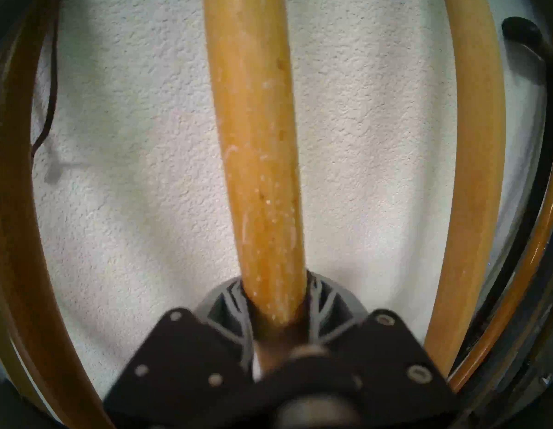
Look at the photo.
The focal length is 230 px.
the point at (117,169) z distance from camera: 13 centimeters.
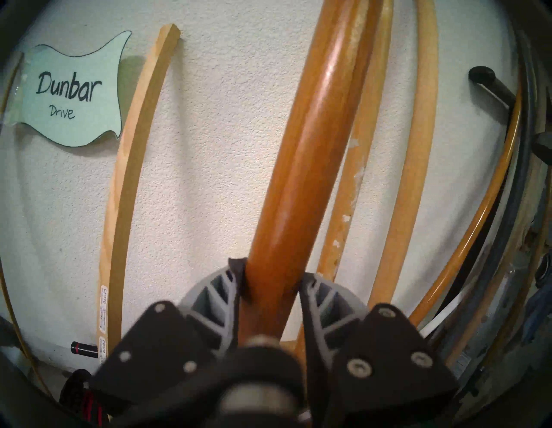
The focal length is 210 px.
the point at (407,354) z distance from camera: 6 centimeters.
